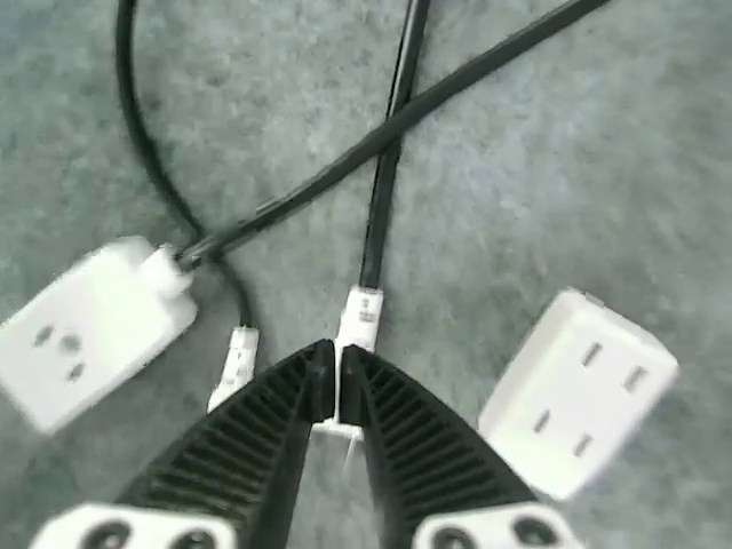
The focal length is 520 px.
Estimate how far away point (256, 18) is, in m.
0.155
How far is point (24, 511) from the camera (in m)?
0.169
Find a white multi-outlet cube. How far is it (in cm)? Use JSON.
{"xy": [579, 396], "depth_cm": 13.9}
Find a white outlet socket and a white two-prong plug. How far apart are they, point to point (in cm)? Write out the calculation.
White outlet socket: pixel (92, 325), depth ~ 14.0 cm
White two-prong plug: pixel (358, 313), depth ~ 15.7 cm
Offset in the image plane ~ 7.1 cm
Depth offset = 15.7 - 14.0 = 1.7 cm
Distance = sqrt(offset in the image plane**2 + depth offset**2) = sqrt(7.1**2 + 1.7**2) = 7.3 cm
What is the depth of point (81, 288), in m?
0.139
